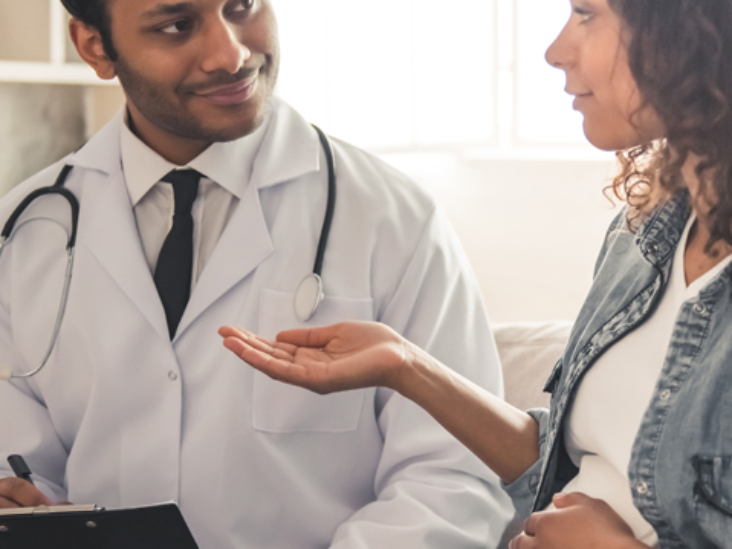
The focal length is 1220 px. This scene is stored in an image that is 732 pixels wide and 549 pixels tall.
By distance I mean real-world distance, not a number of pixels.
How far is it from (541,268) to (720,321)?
10.9 ft

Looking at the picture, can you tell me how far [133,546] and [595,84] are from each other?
2.11 ft

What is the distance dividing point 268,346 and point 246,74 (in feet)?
1.65

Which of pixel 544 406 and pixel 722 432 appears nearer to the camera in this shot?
pixel 722 432

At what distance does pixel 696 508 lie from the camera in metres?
0.97

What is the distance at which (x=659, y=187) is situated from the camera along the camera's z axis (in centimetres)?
117

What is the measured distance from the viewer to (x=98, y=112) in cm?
334

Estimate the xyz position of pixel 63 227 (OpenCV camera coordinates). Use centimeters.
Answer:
(-40, -6, 165)

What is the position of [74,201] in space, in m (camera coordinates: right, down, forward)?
(-0.39, -0.10, 1.64)

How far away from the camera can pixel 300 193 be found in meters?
1.62

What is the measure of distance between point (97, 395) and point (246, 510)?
239 millimetres

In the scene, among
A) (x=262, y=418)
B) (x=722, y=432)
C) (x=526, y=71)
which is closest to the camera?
(x=722, y=432)

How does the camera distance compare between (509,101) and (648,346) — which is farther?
(509,101)

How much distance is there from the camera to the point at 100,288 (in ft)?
5.20

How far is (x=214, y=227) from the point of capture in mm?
1617

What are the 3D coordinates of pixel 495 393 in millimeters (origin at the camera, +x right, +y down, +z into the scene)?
(172, 158, 1612)

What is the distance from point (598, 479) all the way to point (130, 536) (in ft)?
1.52

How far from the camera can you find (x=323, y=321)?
5.07 ft

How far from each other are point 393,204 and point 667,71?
2.26 feet

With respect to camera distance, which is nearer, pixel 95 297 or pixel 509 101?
pixel 95 297

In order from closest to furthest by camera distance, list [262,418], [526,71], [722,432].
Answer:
[722,432], [262,418], [526,71]

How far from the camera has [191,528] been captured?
4.98 feet

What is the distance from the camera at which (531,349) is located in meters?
1.78
